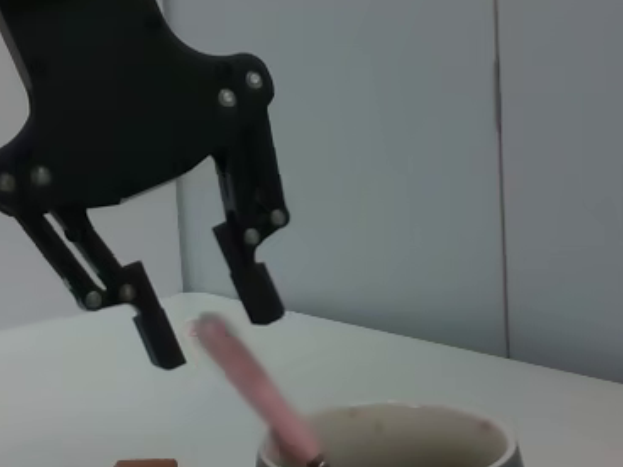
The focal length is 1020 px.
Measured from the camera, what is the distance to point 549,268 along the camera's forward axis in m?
0.695

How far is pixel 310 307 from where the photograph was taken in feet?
2.907

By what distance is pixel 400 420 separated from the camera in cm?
35.0

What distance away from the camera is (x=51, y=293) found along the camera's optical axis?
922 mm

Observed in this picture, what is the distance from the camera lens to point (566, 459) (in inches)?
20.95

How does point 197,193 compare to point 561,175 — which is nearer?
point 561,175

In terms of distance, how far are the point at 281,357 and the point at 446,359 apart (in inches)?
4.70

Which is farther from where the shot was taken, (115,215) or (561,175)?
(115,215)

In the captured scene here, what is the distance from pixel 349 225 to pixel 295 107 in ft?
0.363

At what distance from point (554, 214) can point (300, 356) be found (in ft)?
0.683

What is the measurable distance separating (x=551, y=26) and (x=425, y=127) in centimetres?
12.5

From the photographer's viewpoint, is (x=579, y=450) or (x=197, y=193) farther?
(x=197, y=193)

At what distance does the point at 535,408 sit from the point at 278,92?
374mm

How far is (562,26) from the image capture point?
0.657m

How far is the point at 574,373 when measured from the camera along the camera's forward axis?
2.269 feet

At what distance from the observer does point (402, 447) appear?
0.348 metres

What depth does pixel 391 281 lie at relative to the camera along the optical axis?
80.7 centimetres

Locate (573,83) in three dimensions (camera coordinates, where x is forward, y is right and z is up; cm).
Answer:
(65.7, 16.2, 9.3)

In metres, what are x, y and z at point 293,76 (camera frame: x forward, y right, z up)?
(0.849, -0.015, 0.129)

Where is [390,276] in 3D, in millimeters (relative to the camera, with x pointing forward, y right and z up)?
(808, 61, -34)

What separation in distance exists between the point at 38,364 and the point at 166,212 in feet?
0.840
